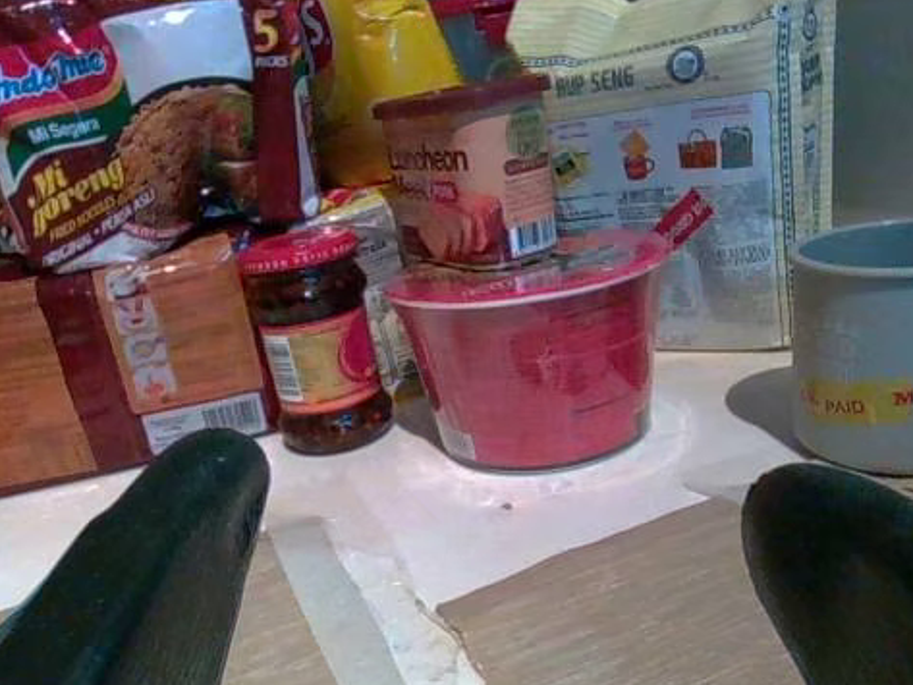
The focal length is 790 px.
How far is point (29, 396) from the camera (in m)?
0.400
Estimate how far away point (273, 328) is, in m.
0.383
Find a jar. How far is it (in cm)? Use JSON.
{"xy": [304, 280], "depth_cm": 37.3}
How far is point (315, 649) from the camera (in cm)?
25.5
